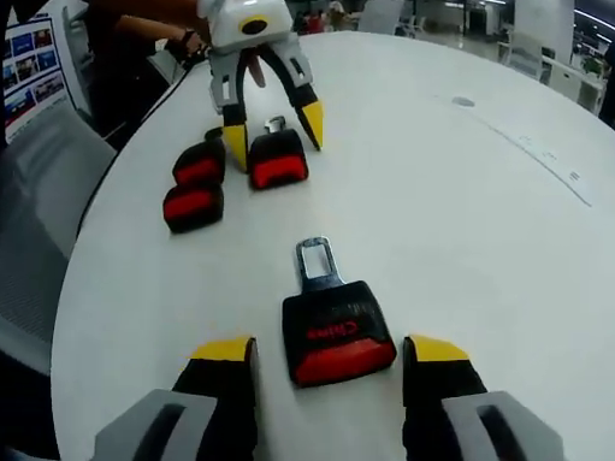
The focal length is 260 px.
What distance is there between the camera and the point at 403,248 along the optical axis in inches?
6.53

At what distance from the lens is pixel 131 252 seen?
0.201 metres

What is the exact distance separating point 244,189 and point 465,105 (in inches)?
13.85

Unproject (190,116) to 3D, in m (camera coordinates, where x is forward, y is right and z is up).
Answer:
(0.442, -0.240, 0.232)

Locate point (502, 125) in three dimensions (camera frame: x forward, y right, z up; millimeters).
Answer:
(260, 276, 150)

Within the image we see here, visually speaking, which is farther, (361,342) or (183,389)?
(361,342)

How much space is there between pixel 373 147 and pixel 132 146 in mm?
467

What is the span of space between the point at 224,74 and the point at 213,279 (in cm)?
19.1

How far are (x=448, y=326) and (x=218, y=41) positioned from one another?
0.282m

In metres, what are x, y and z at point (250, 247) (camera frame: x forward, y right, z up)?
(0.185, -0.042, -0.012)

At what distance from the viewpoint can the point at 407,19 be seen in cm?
273.0

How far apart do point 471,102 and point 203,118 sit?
0.467 m

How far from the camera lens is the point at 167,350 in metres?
0.134

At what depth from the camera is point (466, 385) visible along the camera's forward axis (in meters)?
0.058

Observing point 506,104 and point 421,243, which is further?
point 506,104

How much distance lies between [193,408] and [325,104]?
0.394 meters

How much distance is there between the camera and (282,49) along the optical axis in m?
0.207

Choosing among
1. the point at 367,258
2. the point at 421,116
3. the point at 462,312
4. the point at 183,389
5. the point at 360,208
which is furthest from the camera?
the point at 421,116

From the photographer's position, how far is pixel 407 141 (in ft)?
0.857

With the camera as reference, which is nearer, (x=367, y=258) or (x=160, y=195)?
(x=367, y=258)

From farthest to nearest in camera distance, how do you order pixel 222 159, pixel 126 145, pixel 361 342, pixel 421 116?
1. pixel 126 145
2. pixel 421 116
3. pixel 222 159
4. pixel 361 342

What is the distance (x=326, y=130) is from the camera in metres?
0.296

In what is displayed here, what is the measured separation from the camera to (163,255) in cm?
19.2
